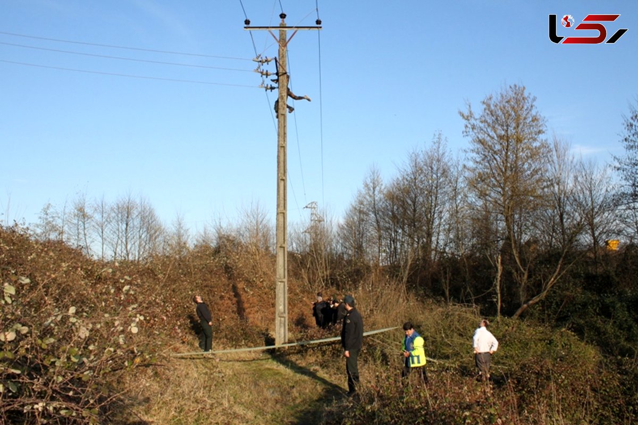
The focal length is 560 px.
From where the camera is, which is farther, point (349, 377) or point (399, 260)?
point (399, 260)

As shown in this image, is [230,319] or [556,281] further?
[556,281]

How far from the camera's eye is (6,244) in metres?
13.1

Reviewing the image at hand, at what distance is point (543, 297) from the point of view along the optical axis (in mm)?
24875

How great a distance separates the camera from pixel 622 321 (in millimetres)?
22188

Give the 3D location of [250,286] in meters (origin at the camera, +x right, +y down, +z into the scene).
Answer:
(-3.22, 3.51, 26.61)

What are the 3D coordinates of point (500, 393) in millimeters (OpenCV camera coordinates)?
(2941, 2929, 9148)

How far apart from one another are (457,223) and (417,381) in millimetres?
27188

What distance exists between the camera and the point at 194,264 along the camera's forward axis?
2591cm

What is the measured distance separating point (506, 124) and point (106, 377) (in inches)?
904

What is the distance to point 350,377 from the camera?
11633mm

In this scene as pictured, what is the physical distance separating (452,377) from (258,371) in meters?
6.72

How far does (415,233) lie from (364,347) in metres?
21.3

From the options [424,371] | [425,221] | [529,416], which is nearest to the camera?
[529,416]

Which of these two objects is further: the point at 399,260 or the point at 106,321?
the point at 399,260

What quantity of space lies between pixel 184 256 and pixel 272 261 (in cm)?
510

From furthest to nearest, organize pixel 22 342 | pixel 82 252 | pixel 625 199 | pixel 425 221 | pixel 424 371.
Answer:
pixel 425 221 → pixel 625 199 → pixel 82 252 → pixel 424 371 → pixel 22 342

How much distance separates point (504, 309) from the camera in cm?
2714

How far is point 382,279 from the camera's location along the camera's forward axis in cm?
2516

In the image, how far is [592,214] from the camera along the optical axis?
27.2m

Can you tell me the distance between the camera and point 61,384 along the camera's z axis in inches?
251

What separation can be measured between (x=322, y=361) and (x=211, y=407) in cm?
649

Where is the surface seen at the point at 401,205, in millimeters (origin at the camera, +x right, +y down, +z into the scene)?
(5458, -456, 37281)
